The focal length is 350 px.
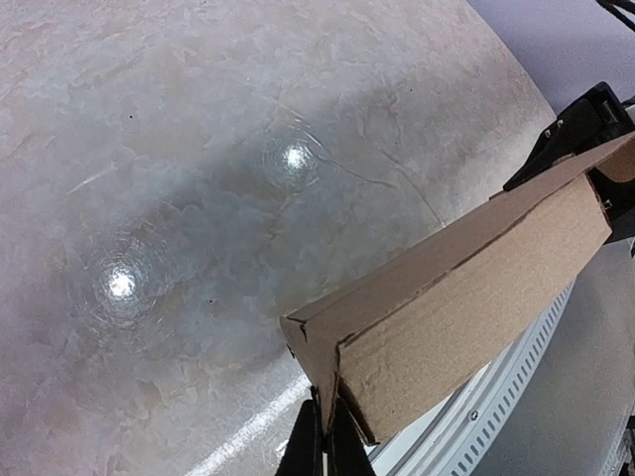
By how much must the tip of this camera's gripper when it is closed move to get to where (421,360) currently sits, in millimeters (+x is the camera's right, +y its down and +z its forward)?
(35, -8, 20)

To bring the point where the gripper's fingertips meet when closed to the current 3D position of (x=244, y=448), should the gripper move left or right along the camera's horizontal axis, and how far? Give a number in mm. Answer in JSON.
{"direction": "left", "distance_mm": 54}

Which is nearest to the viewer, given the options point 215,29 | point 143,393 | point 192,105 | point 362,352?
point 362,352

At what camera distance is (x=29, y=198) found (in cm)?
19.8

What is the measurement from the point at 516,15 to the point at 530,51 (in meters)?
0.074

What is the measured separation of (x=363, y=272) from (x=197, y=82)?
0.216 meters

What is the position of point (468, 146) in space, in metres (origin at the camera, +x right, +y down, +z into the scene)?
(0.178, -0.110, 0.380)

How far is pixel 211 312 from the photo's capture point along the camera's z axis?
235mm

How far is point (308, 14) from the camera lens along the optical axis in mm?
340

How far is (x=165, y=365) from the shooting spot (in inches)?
8.39

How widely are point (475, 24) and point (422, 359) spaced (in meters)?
0.608

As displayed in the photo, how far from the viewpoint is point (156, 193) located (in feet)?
0.782

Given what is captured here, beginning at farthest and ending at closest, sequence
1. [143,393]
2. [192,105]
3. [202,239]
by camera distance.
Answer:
1. [192,105]
2. [202,239]
3. [143,393]

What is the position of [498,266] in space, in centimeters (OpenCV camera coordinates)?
(7.0, 1.1, 12.5)

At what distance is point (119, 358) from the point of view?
0.663 ft

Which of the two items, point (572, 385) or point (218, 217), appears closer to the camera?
point (218, 217)

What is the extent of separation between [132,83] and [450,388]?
12.14 inches

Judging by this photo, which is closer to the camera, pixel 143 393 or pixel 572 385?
pixel 143 393

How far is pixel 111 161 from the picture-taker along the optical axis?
0.753ft

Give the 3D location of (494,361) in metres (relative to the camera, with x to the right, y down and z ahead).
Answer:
(0.182, 0.127, 0.316)

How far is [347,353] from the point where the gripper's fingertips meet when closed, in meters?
0.021

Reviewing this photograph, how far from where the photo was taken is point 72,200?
0.695ft

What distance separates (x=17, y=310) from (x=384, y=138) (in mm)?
349

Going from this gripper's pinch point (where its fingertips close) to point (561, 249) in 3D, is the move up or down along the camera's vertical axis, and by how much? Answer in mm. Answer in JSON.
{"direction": "up", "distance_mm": 46}

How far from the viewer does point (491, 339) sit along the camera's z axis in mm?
123

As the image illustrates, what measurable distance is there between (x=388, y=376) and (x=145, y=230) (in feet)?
0.643
